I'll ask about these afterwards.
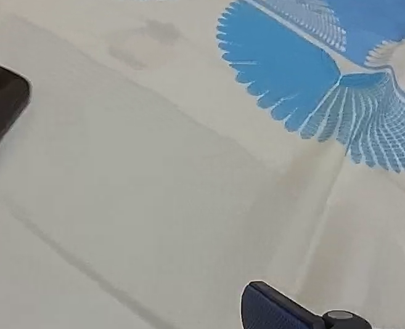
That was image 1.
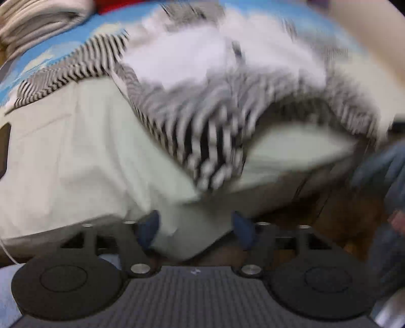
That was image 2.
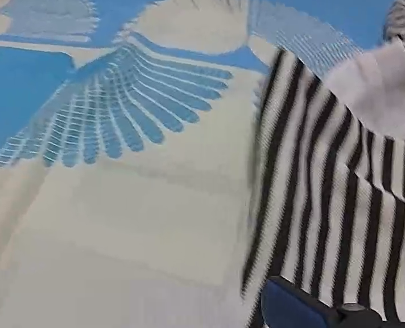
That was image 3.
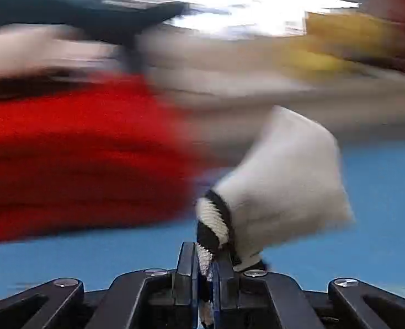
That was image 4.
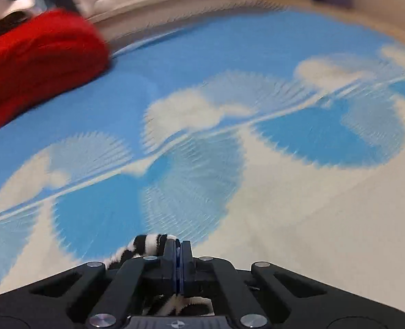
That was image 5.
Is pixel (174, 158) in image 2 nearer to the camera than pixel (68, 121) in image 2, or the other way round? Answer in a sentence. In the depth comparison of pixel (68, 121) in image 2 and pixel (174, 158) in image 2, the closer one is pixel (174, 158) in image 2.
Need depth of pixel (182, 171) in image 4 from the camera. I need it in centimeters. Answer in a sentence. Relative to the camera, pixel (182, 171) in image 4 sits at a depth of 70.8cm.
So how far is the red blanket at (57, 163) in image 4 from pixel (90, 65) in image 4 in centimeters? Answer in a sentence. As the crow flies, the red blanket at (57, 163) in image 4 to pixel (90, 65) in image 4 is 22.8cm.
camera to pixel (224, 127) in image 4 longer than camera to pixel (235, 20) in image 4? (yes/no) No
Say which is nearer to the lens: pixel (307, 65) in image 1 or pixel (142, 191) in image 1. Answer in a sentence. Of pixel (307, 65) in image 1 and pixel (142, 191) in image 1, the one in front from the camera's view is pixel (142, 191) in image 1.
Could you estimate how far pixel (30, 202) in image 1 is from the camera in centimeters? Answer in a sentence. Pixel (30, 202) in image 1 has a depth from the camera of 28.1cm.
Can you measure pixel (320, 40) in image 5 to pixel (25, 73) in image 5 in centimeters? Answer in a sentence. The actual distance between pixel (320, 40) in image 5 and pixel (25, 73) in image 5 is close to 77.8cm.
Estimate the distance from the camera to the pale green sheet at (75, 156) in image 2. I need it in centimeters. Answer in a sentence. The camera sees the pale green sheet at (75, 156) in image 2 at a depth of 24.4cm.
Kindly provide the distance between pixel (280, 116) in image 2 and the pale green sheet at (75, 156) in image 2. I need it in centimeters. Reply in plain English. Straight-line distance, pixel (280, 116) in image 2 to the pale green sheet at (75, 156) in image 2: 32.6cm.
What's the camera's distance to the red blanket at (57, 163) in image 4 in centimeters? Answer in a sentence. Measured from the camera, the red blanket at (57, 163) in image 4 is 68.0cm away.
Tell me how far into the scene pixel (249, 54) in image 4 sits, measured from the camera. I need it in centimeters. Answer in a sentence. In camera coordinates, pixel (249, 54) in image 4 has a depth of 185.8cm.
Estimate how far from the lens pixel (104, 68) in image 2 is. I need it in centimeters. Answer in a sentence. The range from the camera to pixel (104, 68) in image 2 is 33.8cm.
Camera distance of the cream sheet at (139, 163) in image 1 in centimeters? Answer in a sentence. The distance from the camera to the cream sheet at (139, 163) in image 1 is 32.8cm.
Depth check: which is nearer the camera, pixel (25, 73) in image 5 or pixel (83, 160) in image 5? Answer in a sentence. Weighing pixel (25, 73) in image 5 against pixel (83, 160) in image 5 for camera distance, the nearer is pixel (83, 160) in image 5.
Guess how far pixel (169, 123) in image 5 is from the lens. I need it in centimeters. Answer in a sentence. From where the picture was taken, pixel (169, 123) in image 5 is about 37.2cm away.
